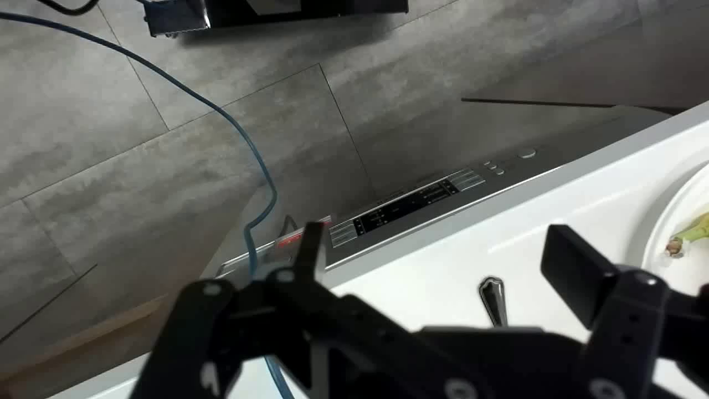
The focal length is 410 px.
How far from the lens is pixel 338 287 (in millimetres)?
381

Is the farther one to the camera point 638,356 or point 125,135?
point 125,135

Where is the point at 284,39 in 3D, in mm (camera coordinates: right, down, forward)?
(-193, -429, 1083)

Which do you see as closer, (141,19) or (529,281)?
(529,281)

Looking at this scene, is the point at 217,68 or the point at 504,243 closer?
the point at 504,243

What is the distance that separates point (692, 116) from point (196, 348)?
464 millimetres

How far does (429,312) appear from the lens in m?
0.39

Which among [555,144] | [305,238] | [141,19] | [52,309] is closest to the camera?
[305,238]

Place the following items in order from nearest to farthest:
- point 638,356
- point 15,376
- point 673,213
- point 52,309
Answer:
point 638,356, point 673,213, point 15,376, point 52,309

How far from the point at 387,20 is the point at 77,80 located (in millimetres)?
816

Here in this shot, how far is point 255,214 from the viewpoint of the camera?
0.77 metres

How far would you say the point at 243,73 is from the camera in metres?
1.09

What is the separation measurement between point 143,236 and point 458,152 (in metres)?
0.94

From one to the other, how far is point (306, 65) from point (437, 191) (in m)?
0.77

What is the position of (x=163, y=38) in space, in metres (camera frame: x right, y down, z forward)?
(-0.497, -0.415, 1.040)

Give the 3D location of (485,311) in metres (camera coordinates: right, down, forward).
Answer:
(0.125, 0.108, 0.395)

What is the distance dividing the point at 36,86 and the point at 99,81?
15.3cm

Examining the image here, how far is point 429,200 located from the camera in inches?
17.89

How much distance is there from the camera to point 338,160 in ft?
3.59

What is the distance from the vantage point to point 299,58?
1.10 meters

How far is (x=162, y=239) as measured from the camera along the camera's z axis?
3.563 ft

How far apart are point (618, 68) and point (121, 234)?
1.25 metres

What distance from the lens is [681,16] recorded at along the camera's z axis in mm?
927
